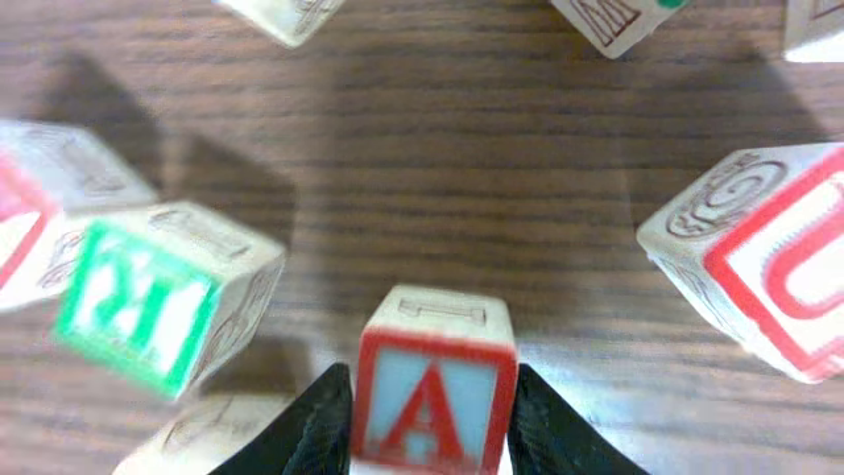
**Question:** How much jaw opening does the cube @ 177,275 require? Answer in centimetres.
**Answer:** About 4.2 centimetres across.

**Question:** Estimate depth: the cube @ 177,275. Answer in centimetres.
**Answer:** 8.2 centimetres from the camera.

